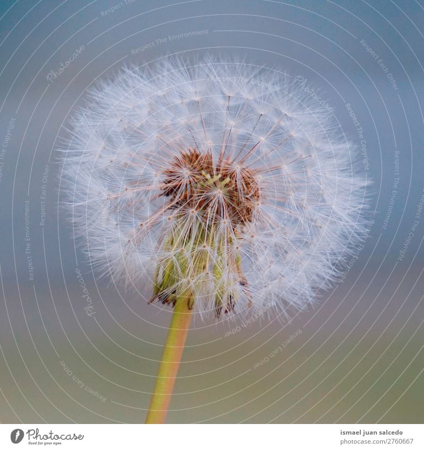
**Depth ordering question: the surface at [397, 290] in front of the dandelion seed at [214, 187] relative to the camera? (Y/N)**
N

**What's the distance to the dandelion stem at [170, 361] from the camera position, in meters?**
Around 0.101m.

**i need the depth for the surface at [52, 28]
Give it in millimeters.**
The depth is 119mm.

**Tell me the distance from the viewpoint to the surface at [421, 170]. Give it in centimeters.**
It's 11.8cm away.

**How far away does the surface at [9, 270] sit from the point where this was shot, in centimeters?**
That's 11.8cm.

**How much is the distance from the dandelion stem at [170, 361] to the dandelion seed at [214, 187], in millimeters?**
I get 25mm.

